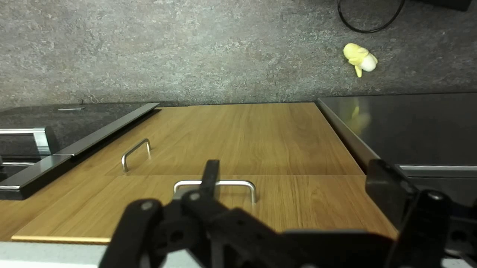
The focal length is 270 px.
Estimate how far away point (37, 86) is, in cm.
112.5
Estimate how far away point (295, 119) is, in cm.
74.4
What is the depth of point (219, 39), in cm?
98.8
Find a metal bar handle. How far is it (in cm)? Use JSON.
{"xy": [43, 134], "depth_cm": 59.4}
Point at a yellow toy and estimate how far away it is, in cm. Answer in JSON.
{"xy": [362, 58], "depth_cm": 91.6}
